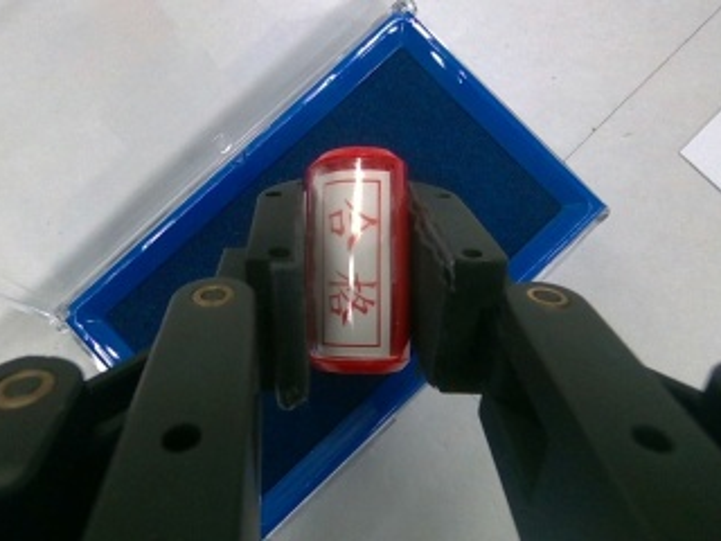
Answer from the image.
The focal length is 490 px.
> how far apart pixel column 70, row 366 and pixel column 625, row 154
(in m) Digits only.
0.165
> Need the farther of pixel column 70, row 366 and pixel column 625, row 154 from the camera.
pixel column 625, row 154
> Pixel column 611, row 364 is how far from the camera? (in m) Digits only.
0.068
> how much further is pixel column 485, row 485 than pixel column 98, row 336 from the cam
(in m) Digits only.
0.021
